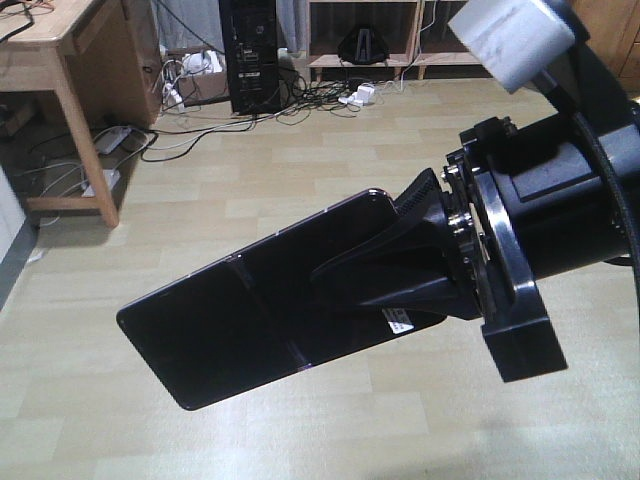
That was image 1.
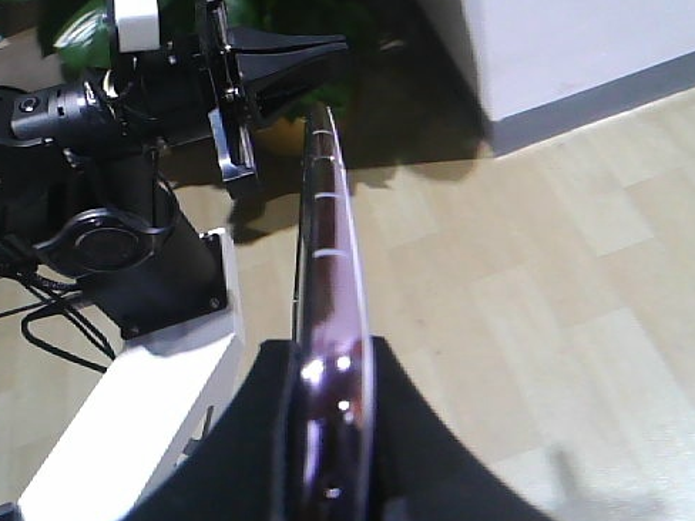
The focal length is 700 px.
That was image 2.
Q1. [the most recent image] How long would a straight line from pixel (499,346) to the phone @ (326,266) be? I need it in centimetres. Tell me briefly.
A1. Straight line: 127.3cm.

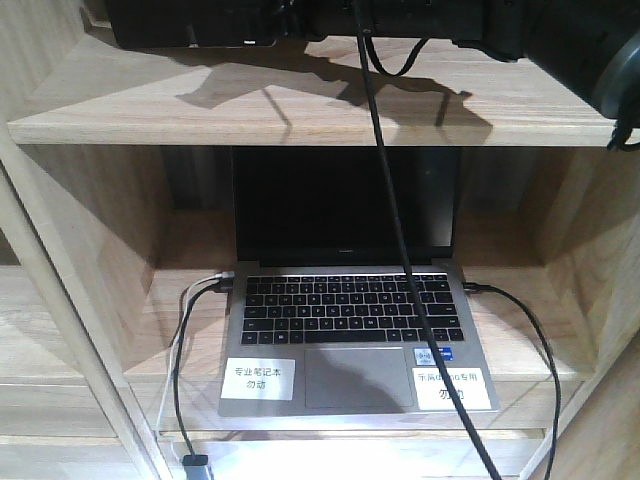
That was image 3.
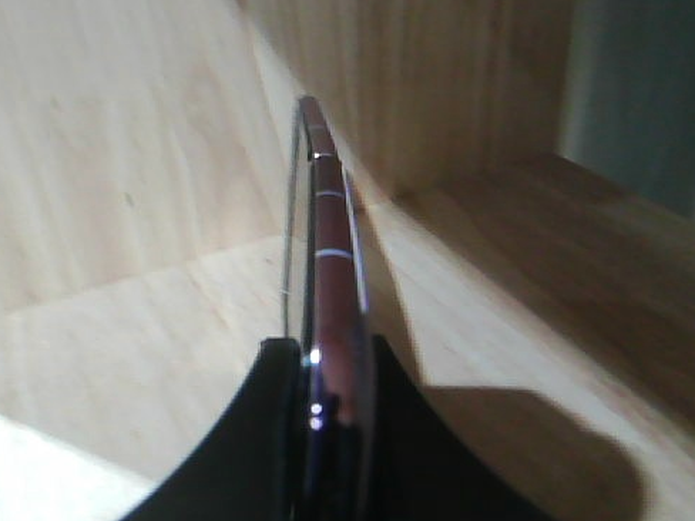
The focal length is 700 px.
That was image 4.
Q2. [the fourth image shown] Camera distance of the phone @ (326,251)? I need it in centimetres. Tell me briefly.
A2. About 10.7cm from the camera.

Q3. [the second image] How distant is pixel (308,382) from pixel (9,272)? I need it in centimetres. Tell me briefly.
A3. Around 44.8cm, point to point.

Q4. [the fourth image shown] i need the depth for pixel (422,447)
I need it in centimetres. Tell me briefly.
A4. 8.5cm or so.

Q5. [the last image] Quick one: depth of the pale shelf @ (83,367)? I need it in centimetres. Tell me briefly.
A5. 23.7cm.

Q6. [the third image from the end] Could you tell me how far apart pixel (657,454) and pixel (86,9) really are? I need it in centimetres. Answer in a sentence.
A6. That's roughly 113.6cm.

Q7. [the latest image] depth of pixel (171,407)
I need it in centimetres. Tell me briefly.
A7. Roughly 22.3cm.

